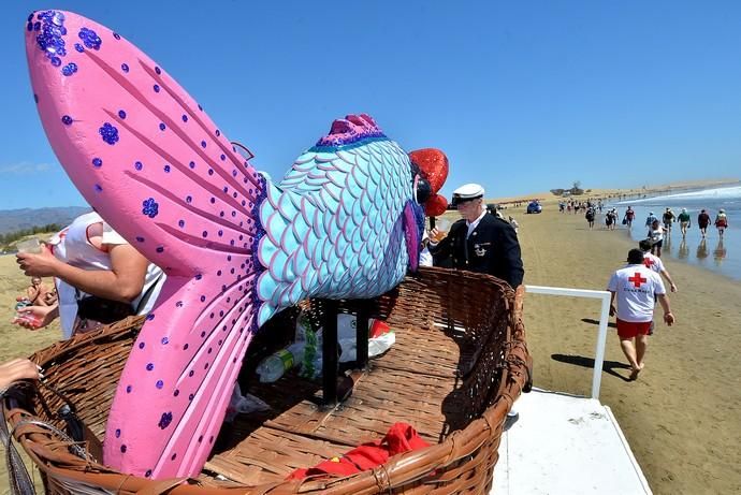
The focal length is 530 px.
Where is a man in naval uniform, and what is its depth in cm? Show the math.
Position in the image: (482, 248)
Edge pixels: (461, 186), (517, 418)
Apparent span = √((517 - 461)² + (418 - 186)²) = 239 px
True span ≈ 181.6 cm
Depth = focal length · true span / apparent span = 530 · 181.6 / 239 = 402.7 cm
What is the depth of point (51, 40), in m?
1.423
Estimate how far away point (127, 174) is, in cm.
154.3
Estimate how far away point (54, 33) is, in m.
1.429
